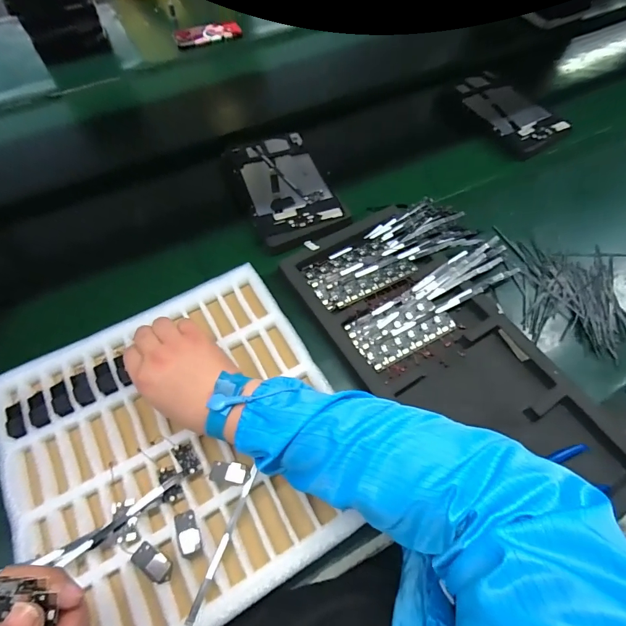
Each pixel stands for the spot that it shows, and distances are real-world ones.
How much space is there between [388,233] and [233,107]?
1.089 m

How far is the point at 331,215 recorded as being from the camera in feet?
2.096

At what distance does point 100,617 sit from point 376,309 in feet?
1.466

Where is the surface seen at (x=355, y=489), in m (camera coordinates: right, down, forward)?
(0.034, 0.139, 0.299)

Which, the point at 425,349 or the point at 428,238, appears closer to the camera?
the point at 425,349

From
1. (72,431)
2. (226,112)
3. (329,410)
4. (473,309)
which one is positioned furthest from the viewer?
(226,112)

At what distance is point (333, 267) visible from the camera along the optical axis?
1.849ft

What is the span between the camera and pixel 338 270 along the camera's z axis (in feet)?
1.839

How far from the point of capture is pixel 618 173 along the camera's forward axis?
740mm

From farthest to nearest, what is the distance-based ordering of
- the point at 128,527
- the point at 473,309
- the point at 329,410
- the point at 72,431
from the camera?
1. the point at 473,309
2. the point at 72,431
3. the point at 128,527
4. the point at 329,410

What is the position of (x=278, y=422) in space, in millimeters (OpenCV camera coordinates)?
(-30, 95, 330)

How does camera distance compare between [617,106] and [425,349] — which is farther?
[617,106]

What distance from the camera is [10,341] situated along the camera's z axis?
557 mm

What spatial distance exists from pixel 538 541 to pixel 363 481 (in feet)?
0.387

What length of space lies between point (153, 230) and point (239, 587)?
1209 millimetres

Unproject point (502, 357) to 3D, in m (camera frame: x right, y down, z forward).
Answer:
(0.258, 0.061, 0.518)

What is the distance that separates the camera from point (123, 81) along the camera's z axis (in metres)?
1.006

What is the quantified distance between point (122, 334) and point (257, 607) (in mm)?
338

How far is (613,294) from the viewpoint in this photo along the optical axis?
573 millimetres

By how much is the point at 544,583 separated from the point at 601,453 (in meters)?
0.339

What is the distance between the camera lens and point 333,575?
404mm

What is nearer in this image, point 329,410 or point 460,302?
point 329,410

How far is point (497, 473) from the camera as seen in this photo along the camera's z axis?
0.262m
